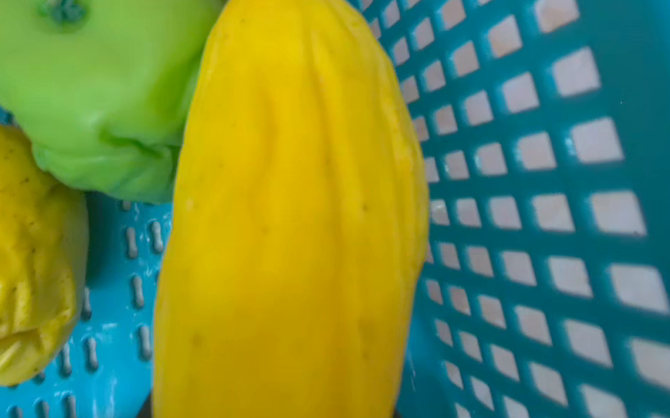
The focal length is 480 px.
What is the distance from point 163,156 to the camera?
10.3 cm

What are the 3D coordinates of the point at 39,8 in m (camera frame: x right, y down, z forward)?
(-0.061, -0.038, 0.085)

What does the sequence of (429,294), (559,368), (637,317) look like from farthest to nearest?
1. (429,294)
2. (559,368)
3. (637,317)

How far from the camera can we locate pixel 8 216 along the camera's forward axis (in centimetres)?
10.8

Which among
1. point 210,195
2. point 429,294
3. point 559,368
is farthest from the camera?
point 429,294

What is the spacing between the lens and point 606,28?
7.4 cm

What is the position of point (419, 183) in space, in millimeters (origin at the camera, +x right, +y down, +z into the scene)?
(13, -4, 80)

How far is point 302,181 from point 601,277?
0.056m

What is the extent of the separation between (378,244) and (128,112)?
0.054 meters

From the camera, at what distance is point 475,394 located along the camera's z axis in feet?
0.476

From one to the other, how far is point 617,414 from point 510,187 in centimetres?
3.9

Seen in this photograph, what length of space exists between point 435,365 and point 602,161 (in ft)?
0.316

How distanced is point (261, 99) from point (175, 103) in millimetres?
35

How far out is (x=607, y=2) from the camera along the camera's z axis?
0.072m

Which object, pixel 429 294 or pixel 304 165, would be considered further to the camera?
pixel 429 294

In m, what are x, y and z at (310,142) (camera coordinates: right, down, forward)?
(-0.003, -0.009, 0.065)

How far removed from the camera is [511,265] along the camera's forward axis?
0.114 meters

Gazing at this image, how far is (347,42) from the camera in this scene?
0.071m

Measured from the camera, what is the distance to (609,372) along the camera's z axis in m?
0.096

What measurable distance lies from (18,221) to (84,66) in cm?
4.7

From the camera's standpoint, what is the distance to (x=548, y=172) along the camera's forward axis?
0.095 metres

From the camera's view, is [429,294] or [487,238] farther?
[429,294]

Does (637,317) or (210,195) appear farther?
(637,317)
